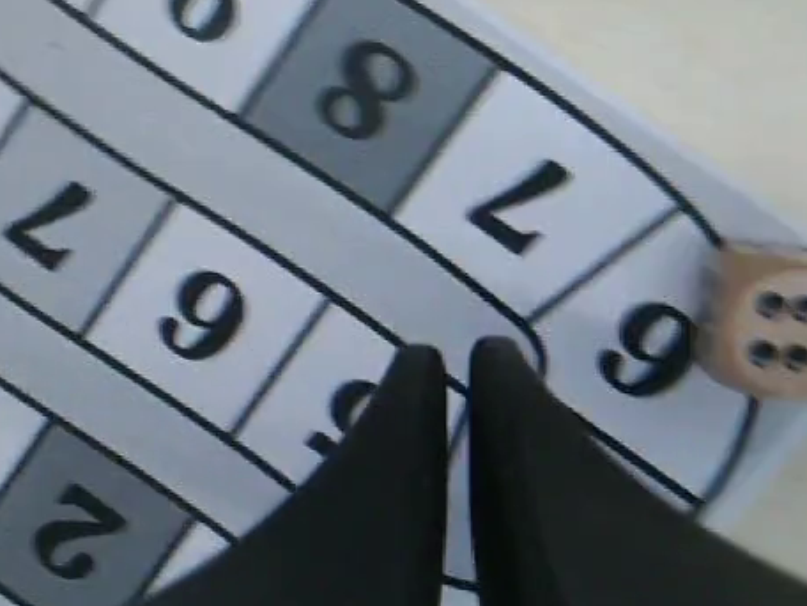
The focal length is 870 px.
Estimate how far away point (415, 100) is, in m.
0.207
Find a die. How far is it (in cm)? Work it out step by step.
Location: (786, 319)
Edge pixels: (776, 397), (806, 253)
Span in pixels = √((806 - 776)² + (397 - 253)²) = 147 px
True span ≈ 2.9 cm
Distance from the camera = focal length × true span / span in pixels = 870 × 2.9 / 147 = 17.2 cm
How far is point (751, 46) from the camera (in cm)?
19.7
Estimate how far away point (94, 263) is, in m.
0.221
